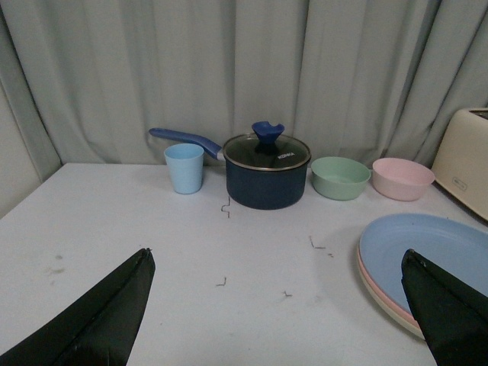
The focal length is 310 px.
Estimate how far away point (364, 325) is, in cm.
36.9
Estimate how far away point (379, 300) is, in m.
0.37
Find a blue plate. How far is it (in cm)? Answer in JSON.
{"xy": [450, 243], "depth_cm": 47.5}
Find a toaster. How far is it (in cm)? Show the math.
Location: (460, 168)
Endpoints: (459, 110), (459, 200)
Apparent size = 200 - 110 = 90 px
Real size ≈ 18.0 cm
Distance = focal length × real size / apparent size = 310 × 18.0 / 90 = 62.0 cm
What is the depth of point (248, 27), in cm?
53.2
